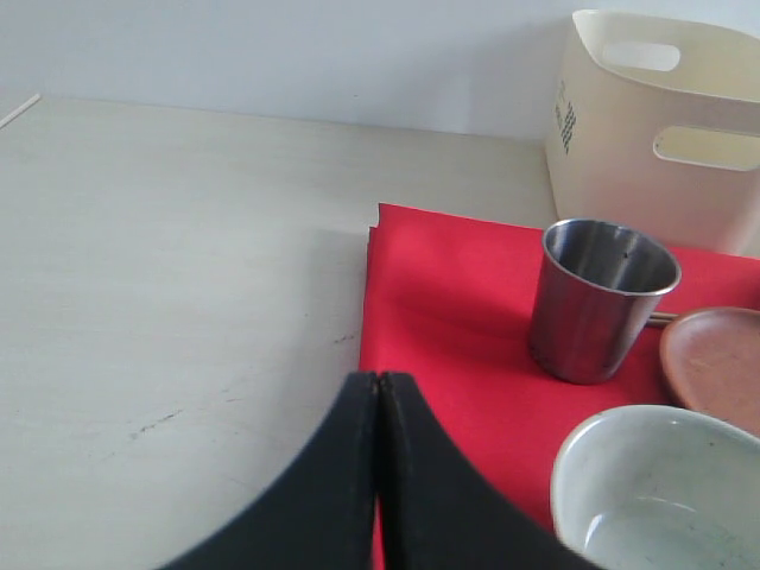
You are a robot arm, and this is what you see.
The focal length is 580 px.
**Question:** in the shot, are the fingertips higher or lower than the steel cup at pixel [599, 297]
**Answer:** In the shot, the fingertips appear lower than the steel cup at pixel [599, 297].

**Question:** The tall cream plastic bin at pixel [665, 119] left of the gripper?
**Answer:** No

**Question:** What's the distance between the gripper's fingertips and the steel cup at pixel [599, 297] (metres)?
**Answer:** About 0.225m from the steel cup at pixel [599, 297].

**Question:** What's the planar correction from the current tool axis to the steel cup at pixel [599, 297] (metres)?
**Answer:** You'd move 0.116m to the right and 0.057m down.

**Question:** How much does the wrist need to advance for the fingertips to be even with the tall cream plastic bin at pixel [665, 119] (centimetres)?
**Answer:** Looks like 32.7cm.

